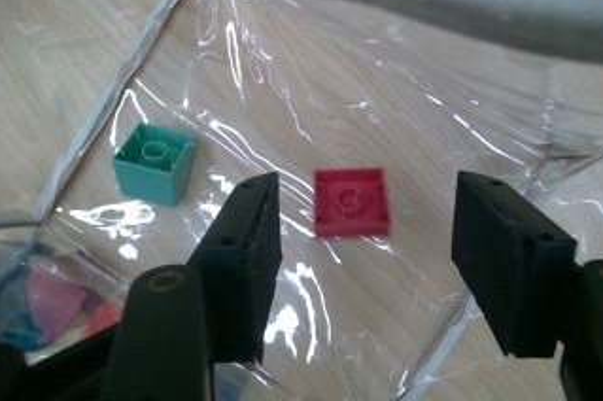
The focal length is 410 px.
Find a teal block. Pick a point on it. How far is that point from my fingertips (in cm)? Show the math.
Where the fingertips would meet: at (366, 205), depth ≈ 11.2 cm
Teal block: at (155, 159), depth ≈ 21.6 cm
Forward = object depth - fingertip depth = 21.6 - 11.2 = 10.4 cm
Right of the fingertips ≈ -10.3 cm
Down from the fingertips ≈ -1.6 cm
Straight-line distance = sqrt(forward^2 + right^2 + down^2) = sqrt(10.4^2 + (-10.3)^2 + (-1.6)^2) = 14.7 cm
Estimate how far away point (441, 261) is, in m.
0.234
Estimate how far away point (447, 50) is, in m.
0.234
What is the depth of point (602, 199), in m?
0.231
